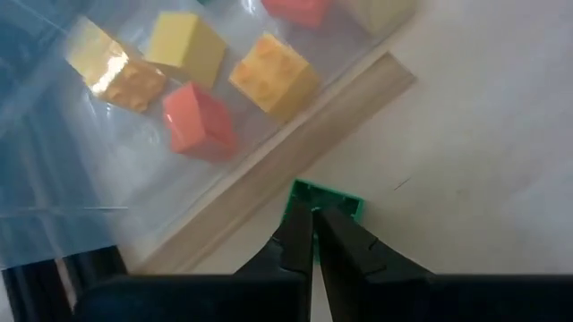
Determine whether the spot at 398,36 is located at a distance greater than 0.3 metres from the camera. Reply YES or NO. NO
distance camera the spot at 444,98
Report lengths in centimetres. 13.7 centimetres
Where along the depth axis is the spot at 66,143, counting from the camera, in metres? 0.225 metres
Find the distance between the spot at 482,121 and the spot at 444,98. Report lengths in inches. 0.7 inches
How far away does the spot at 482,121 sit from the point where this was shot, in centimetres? 13.0 centimetres
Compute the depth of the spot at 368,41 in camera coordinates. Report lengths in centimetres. 15.4 centimetres
